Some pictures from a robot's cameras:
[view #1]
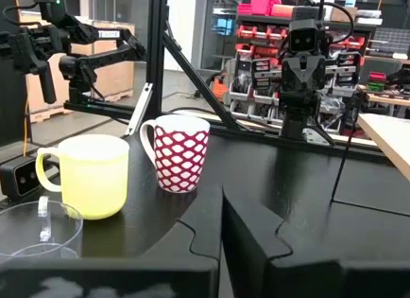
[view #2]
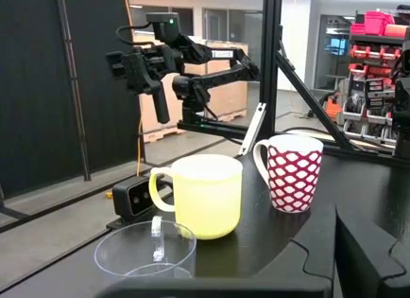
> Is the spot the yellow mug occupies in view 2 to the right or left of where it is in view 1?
right
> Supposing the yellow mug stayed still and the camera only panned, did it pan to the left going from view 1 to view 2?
yes
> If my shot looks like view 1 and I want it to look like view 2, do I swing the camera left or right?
left
